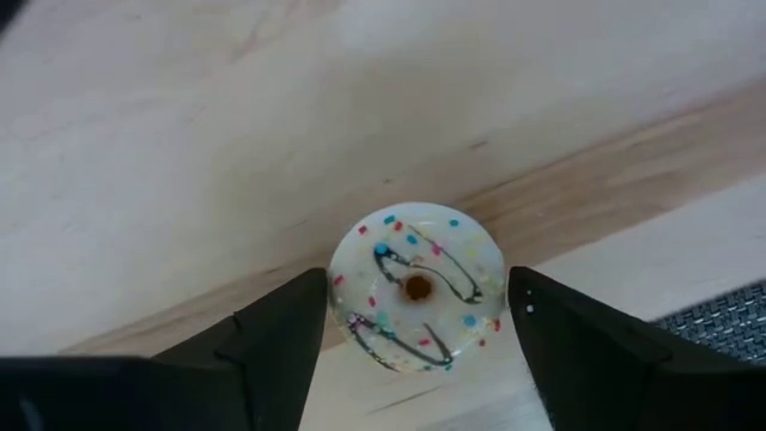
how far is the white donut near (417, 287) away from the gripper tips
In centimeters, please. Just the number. 0.8
